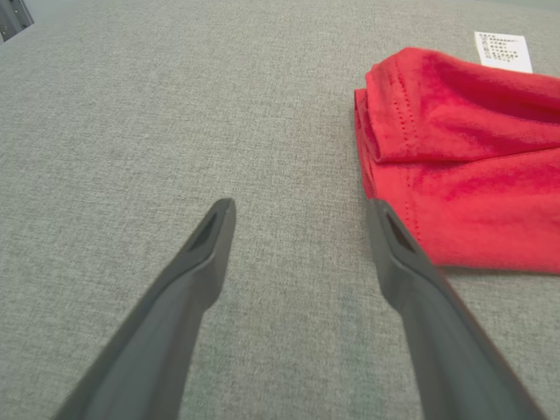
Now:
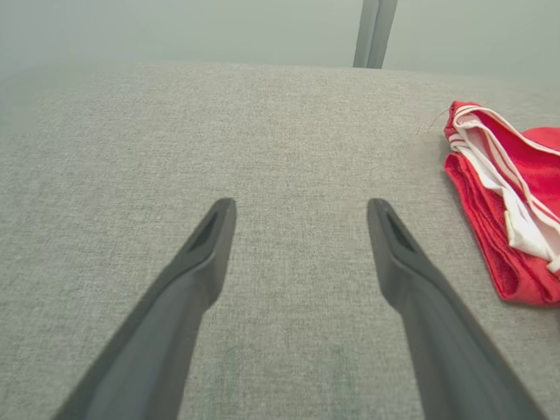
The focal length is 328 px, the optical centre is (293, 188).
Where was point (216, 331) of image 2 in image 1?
[347, 220]
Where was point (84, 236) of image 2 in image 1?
[208, 123]
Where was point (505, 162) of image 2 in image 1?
moved
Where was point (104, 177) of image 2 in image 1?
[219, 74]
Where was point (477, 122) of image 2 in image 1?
moved
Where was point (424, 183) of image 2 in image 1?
out of view
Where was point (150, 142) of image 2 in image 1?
[260, 46]
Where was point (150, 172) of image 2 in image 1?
[264, 73]
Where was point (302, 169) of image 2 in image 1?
hidden
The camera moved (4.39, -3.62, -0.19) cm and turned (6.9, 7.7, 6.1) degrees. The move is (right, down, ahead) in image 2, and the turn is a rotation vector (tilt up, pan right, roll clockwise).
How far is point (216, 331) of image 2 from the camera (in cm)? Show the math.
Match in image 1: (347, 220)
Lens distortion: small
With the camera's turn undone = (347, 220) rotated by (-6.9, -7.7, -6.1) degrees = (308, 256)
Parallax in x = 308 - 216 = 92 px
Pixels from centre = 308 - 293 = 15 px
Depth = (focal length * move right - pixels from centre * move ahead) / parallax = (328 * 4.39 - 15 * (-0.19)) / 92 = (1439.92 - (-2.85)) / 92 = 1442.77 / 92 = 15.7 cm
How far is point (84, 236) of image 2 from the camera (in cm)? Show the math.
Match in image 1: (208, 123)
Lens distortion: small
With the camera's turn undone = (208, 123) rotated by (-6.9, -7.7, -6.1) degrees = (156, 173)
Parallax in x = 156 - 84 = 72 px
Pixels from centre = 156 - 293 = -137 px
Depth = (focal length * move right - pixels from centre * move ahead) / parallax = (328 * 4.39 - (-137) * (-0.19)) / 72 = (1439.92 - 26.03) / 72 = 1413.89 / 72 = 19.6 cm
